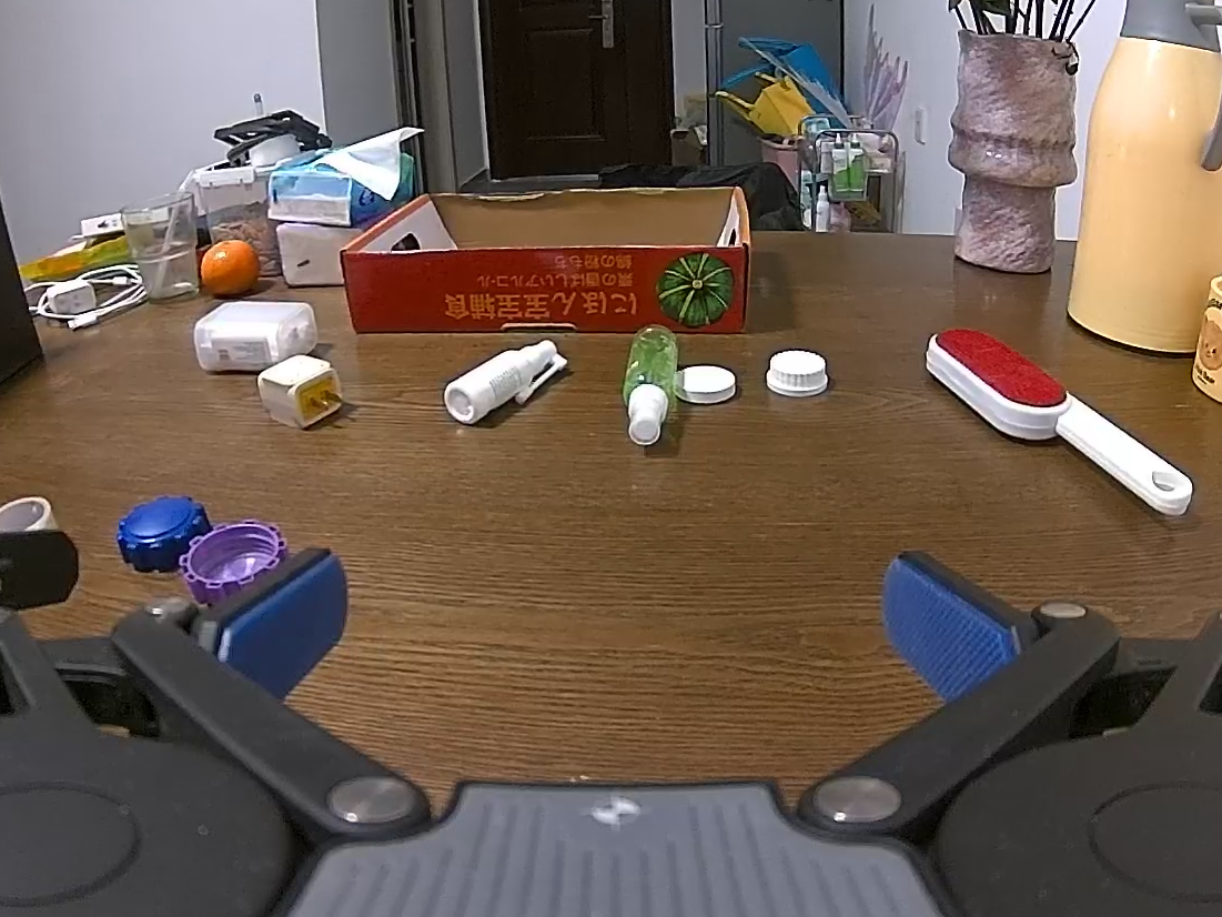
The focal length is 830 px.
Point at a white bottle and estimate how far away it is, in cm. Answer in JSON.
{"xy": [507, 375], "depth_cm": 53.6}
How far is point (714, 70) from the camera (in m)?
3.26
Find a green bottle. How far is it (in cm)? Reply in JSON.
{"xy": [649, 375], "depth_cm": 51.5}
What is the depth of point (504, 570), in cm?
38.3
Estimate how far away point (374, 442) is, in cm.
50.3
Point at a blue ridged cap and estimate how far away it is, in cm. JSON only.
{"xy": [157, 531], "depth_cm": 37.8}
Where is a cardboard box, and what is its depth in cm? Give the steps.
Position in the image: (613, 260)
Edge pixels: (343, 260), (748, 260)
Size in the image = 748 - 343 = 405 px
Physical size ≈ 32.6 cm
Distance from the camera = focal length · physical size / size in the image = 830 · 32.6 / 405 = 66.8 cm
